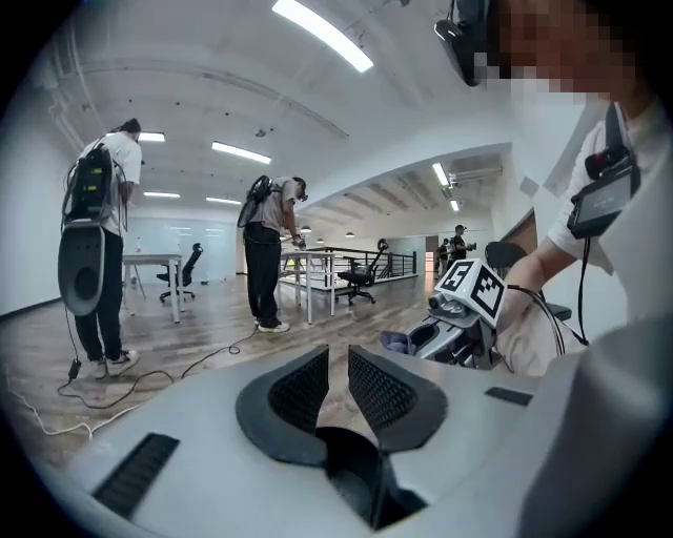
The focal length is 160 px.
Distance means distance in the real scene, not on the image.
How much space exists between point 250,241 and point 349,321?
4.222ft

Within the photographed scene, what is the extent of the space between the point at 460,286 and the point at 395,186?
4.405 m

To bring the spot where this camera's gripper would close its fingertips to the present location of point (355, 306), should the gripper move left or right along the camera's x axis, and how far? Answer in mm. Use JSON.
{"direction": "right", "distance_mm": 263}

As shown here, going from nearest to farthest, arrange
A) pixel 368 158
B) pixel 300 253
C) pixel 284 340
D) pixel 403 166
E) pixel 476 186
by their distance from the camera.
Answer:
pixel 284 340 < pixel 300 253 < pixel 403 166 < pixel 368 158 < pixel 476 186

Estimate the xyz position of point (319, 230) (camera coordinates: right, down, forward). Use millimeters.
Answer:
(-584, -1215, 4914)

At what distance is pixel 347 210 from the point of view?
15.125 feet

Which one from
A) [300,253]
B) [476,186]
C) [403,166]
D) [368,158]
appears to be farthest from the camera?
[476,186]

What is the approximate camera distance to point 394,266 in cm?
478.4

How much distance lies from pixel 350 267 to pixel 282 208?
1.543 metres

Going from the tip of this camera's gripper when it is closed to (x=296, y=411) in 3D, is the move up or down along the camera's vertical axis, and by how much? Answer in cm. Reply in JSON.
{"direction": "down", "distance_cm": 1.8}

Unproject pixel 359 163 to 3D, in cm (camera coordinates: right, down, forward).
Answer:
(39.2, -193.4, 257.6)

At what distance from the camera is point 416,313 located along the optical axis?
185.5 centimetres

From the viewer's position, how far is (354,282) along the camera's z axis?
8.198 feet

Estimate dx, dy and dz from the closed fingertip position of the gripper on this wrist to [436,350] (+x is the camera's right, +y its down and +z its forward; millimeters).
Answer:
(110, 44, 48)

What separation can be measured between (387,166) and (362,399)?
2.941 metres

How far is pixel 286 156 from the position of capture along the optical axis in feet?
9.520

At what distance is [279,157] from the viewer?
290.5 cm

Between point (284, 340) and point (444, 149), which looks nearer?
point (284, 340)

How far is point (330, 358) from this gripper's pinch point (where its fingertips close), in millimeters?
1048

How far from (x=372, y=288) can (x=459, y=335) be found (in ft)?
12.157

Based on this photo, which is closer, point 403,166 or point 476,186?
point 403,166

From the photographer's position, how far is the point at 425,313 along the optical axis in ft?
6.014

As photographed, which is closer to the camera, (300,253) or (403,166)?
(300,253)

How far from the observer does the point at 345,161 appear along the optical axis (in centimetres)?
272.0

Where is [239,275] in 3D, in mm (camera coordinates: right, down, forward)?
(-3315, 233, 4853)

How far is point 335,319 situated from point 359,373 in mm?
1742

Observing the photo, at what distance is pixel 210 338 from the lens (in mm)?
1089
